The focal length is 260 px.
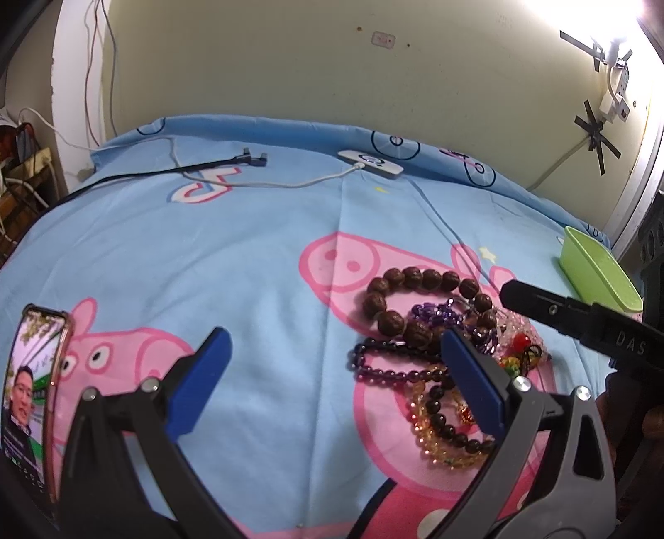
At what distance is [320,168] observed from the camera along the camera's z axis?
32.3cm

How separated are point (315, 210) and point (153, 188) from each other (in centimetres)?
20.0

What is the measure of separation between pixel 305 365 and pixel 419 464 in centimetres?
8.7

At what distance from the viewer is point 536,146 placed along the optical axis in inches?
13.56

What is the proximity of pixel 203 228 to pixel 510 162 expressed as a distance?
20.11 inches

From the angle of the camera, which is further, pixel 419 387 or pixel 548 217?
pixel 548 217

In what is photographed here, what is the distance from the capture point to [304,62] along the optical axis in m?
0.30

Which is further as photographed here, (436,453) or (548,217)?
(548,217)

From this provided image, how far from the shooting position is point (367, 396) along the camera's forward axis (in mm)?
127

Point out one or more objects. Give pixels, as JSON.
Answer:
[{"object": "walnut bracelet", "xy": [415, 286]}, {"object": "phone", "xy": [37, 386]}, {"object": "tray", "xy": [598, 274]}]

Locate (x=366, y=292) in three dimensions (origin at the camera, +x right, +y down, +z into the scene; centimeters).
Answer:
(2.2, 2.2, 18.4)

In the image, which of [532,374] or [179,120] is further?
[179,120]

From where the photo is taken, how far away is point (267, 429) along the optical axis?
4.10 inches

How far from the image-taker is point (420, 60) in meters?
0.29

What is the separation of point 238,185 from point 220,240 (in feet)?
0.32

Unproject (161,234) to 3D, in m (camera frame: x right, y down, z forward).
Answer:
(-0.153, -0.024, 0.187)

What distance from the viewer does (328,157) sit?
0.35 meters

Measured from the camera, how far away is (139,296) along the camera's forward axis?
5.52 inches
